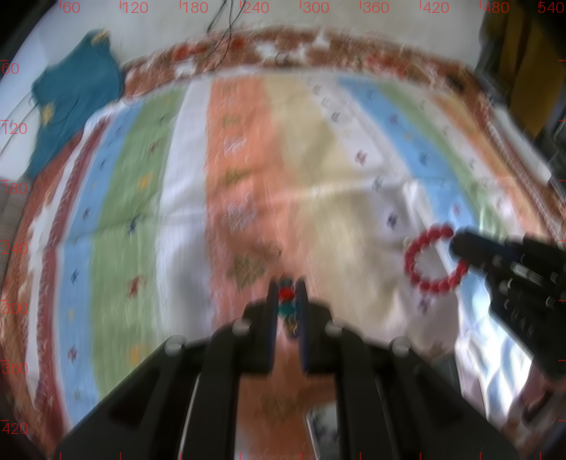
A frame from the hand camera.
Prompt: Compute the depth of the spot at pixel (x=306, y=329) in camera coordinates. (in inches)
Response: Around 3.0in.

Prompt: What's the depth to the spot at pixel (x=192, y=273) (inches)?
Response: Around 8.6in.

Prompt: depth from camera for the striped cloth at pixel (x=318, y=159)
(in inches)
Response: Around 11.9in.

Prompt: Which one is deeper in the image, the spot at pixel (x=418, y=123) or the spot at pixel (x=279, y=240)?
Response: The spot at pixel (x=418, y=123).

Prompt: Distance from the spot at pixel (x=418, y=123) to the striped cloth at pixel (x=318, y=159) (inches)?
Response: Around 12.4in.

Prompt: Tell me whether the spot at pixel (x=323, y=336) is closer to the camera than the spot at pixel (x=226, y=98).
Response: Yes.

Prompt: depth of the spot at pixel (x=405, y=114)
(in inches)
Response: Around 15.8in.

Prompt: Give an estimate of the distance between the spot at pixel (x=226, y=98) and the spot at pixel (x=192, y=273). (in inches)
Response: Around 14.2in.

